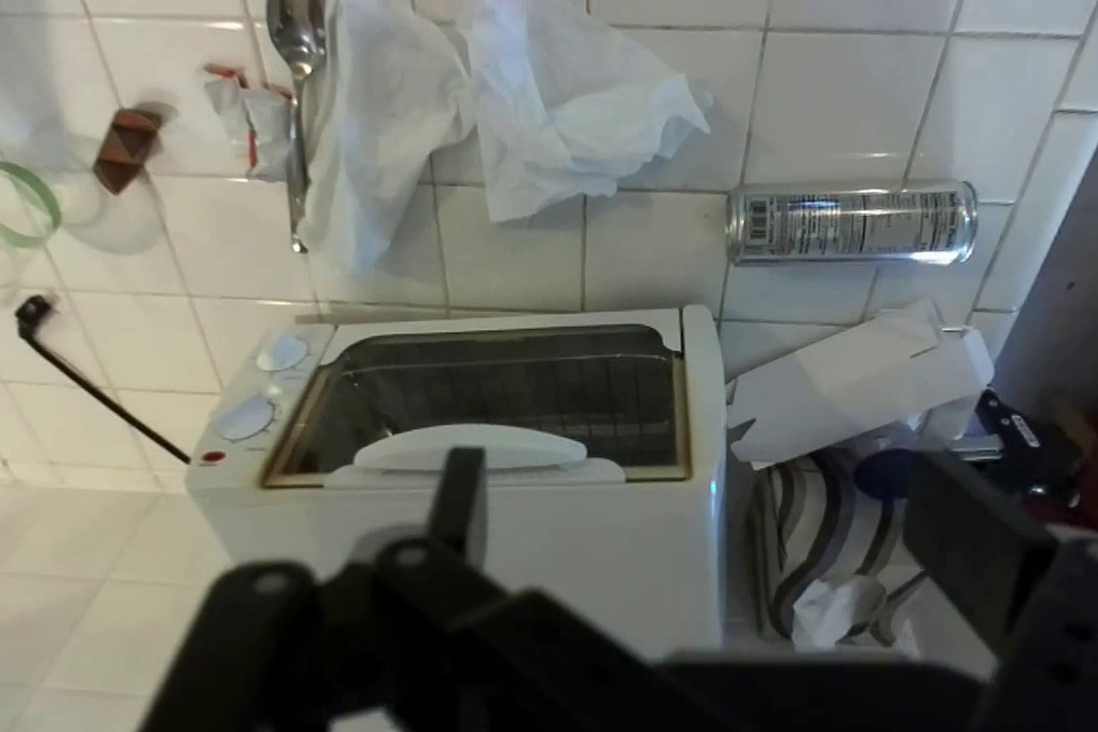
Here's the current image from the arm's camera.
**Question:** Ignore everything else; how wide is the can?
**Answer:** Roughly 5.3 centimeters.

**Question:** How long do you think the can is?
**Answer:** Roughly 16.6 centimeters.

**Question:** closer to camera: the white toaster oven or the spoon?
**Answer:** The spoon.

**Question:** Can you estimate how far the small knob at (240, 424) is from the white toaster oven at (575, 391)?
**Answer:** Roughly 24.8 centimeters.

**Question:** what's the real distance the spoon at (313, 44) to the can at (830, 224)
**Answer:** Roughly 36.7 centimeters.

